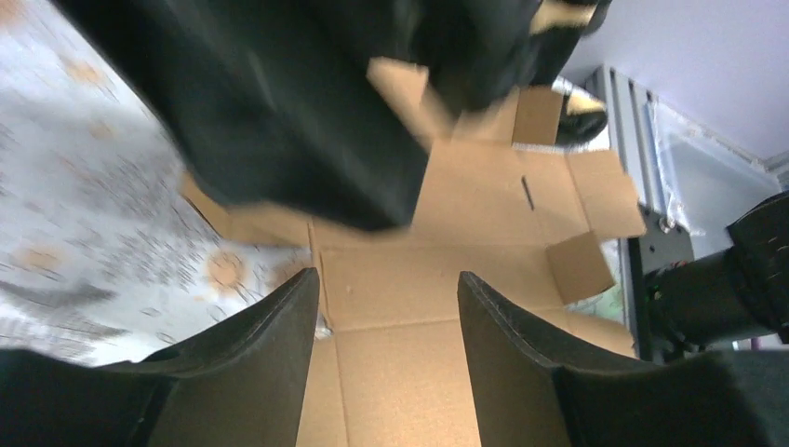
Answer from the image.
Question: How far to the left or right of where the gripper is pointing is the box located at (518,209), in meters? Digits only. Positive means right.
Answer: +0.099

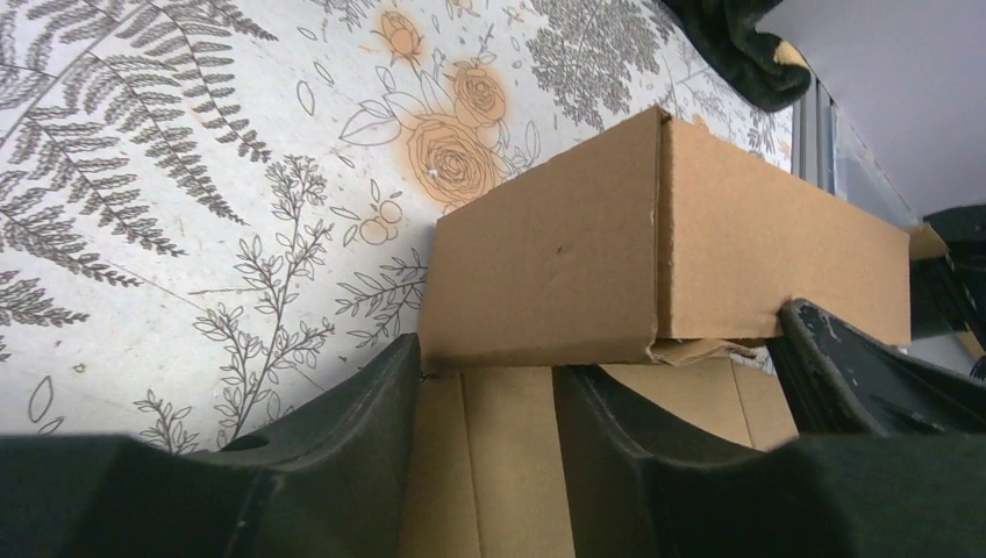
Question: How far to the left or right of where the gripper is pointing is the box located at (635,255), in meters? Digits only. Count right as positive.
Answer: +0.030

